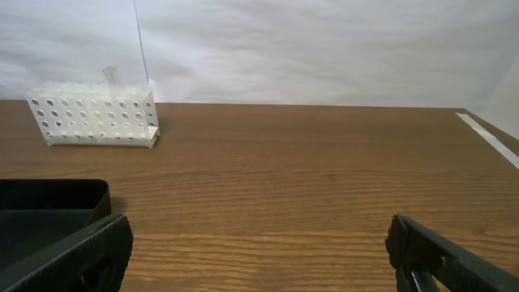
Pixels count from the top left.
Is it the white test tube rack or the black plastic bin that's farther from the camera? It's the white test tube rack.
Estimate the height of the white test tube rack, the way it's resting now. I'd say 9.1 cm.
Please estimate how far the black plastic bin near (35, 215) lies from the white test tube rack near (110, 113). Straight line: 17.7 cm.
